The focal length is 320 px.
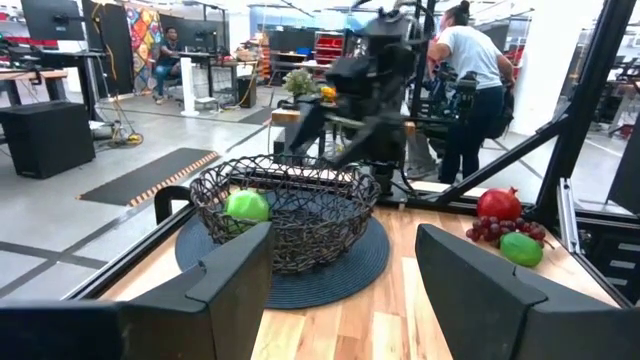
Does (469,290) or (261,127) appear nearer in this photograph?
(469,290)

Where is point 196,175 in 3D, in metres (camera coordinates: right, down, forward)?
(-1.180, -0.066, 3.037)

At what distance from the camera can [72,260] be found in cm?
180.4

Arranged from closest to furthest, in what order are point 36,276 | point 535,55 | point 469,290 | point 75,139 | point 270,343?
point 469,290
point 270,343
point 36,276
point 75,139
point 535,55

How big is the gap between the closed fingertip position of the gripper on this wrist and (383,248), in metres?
0.481

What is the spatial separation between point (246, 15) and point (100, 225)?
4473mm

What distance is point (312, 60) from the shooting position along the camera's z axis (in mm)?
5537

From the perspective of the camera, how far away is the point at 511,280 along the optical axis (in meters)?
0.067

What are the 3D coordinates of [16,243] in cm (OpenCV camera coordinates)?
(-182.0, 36.4, 190.8)

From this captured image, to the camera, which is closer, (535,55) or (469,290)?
(469,290)

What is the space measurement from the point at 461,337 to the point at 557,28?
5.722 m

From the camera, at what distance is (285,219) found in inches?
25.31

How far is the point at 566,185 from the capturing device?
0.645 m

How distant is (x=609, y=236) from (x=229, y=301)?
0.867 meters

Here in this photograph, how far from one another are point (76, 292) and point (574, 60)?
5.996m

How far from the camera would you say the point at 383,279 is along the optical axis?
0.498m

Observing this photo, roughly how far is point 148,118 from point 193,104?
0.730m

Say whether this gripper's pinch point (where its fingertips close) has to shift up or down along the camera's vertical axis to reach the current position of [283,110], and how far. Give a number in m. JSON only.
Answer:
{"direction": "up", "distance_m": 0.419}

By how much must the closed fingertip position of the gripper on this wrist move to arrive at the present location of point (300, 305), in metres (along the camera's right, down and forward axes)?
(-0.039, 0.146, 0.324)

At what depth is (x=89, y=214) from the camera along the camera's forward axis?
2.276 m

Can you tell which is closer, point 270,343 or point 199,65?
point 270,343

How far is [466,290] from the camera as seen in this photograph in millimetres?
76

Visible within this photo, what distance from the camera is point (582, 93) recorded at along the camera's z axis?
0.594m

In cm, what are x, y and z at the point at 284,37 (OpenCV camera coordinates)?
(-63.2, -244.6, 543.8)

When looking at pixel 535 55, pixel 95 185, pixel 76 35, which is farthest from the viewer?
pixel 535 55

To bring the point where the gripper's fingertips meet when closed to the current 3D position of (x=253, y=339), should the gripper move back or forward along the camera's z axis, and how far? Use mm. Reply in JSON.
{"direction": "back", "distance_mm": 25}

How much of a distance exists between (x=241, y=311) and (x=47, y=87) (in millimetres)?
4322
